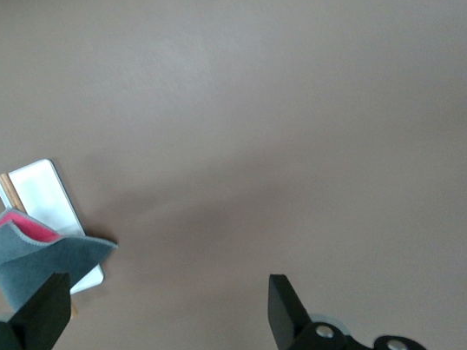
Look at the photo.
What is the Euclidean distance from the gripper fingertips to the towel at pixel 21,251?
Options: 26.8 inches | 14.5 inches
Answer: 14.5 inches
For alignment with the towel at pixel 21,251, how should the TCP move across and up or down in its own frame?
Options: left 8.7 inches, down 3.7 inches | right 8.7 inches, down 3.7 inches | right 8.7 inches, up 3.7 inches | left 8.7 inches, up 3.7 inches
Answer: left 8.7 inches, down 3.7 inches
